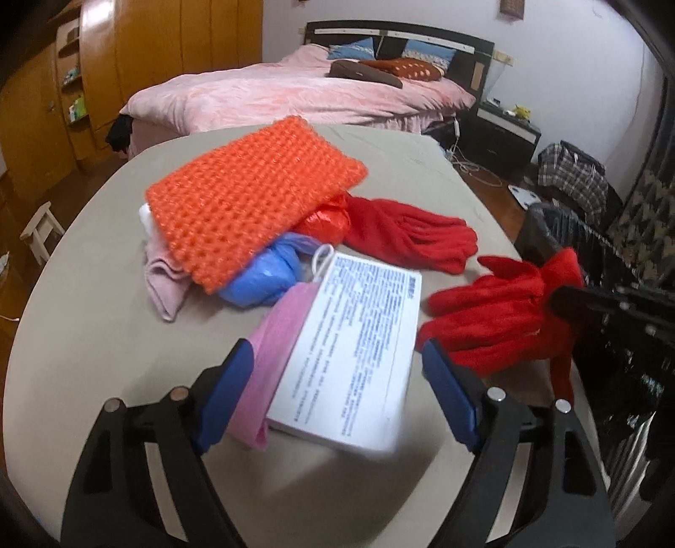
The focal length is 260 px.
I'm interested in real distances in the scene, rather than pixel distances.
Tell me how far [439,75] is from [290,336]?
2052 mm

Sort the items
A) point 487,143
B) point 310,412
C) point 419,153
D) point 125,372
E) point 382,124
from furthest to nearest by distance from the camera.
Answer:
point 487,143 → point 382,124 → point 419,153 → point 125,372 → point 310,412

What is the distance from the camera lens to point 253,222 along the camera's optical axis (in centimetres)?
13.7

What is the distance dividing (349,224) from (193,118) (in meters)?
0.578

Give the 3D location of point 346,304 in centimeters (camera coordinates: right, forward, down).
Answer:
(0.4, 13.0, 1.4)

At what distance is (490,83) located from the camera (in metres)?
1.354

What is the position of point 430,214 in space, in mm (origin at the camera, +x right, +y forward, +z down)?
(76, 201, -52)

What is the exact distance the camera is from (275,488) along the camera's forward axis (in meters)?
0.093

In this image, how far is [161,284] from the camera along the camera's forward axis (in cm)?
13.2

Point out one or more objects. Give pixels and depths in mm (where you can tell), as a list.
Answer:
- pale pink cloth (165, 278): 133 mm
- white printed box (350, 350): 114 mm
- red plastic bag (325, 219): 173 mm
- blue bag (262, 274): 145 mm
- beige table (85, 337)

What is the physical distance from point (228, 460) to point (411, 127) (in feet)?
4.138

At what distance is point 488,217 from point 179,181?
296 millimetres

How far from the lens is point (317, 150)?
0.599 feet

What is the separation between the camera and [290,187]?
0.514 feet

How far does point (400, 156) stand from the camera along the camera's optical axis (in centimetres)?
33.2

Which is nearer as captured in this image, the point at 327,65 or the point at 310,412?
the point at 310,412

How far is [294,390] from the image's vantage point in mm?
100

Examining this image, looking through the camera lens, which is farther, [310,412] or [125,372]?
[125,372]
